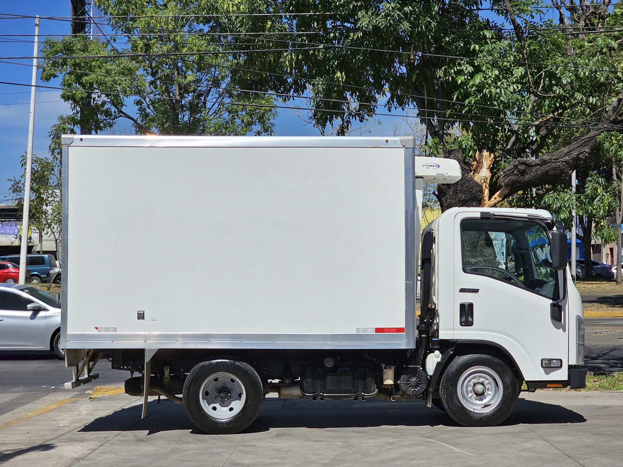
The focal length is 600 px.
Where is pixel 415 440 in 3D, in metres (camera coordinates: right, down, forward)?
(1.10, 2.20, 6.33)

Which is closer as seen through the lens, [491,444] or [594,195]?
[491,444]

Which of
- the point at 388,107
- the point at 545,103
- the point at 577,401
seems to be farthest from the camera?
the point at 388,107

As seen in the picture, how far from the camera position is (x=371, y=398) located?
343 inches

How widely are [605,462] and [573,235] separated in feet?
86.0

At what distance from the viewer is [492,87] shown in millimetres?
9398

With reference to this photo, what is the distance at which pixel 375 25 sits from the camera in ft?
34.4

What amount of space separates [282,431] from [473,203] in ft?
15.9

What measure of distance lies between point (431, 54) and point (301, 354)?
20.8ft

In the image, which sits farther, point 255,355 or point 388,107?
point 388,107

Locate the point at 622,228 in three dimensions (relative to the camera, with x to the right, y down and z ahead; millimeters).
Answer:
(25090, -422, 48062)

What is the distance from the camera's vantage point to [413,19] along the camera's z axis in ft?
34.0

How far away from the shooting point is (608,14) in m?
11.5

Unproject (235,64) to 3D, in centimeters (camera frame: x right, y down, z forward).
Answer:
(-194, -433, 1525)

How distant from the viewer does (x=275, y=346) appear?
6.44 meters

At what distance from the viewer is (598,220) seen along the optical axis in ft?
81.5

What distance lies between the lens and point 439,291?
670 cm

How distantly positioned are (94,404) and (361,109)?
822cm

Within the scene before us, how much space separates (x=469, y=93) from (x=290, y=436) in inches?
250

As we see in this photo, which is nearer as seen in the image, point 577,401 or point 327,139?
point 327,139

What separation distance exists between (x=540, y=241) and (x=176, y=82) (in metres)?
15.2

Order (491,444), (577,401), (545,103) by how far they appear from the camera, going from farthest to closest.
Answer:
1. (545,103)
2. (577,401)
3. (491,444)

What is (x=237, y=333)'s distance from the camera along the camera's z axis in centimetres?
645
